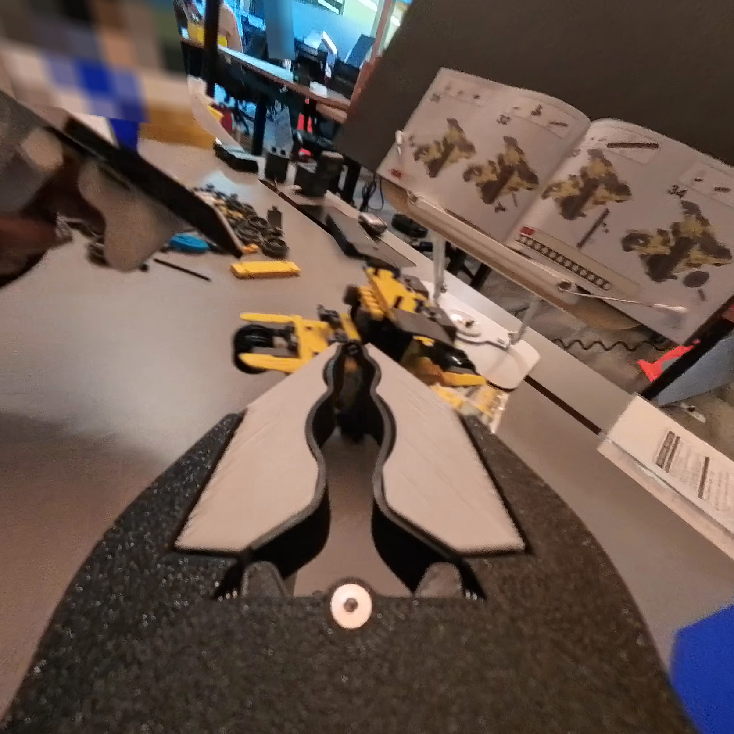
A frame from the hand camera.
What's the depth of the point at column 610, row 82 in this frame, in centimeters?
Somewhere near 33.4 cm.
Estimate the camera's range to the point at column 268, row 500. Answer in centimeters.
Estimated at 7.0 cm.
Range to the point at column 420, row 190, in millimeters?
Looks like 416 mm.
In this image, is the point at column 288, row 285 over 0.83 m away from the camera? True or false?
false
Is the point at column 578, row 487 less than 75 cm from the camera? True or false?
true
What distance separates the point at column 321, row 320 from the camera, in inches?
Looks like 10.5 in.
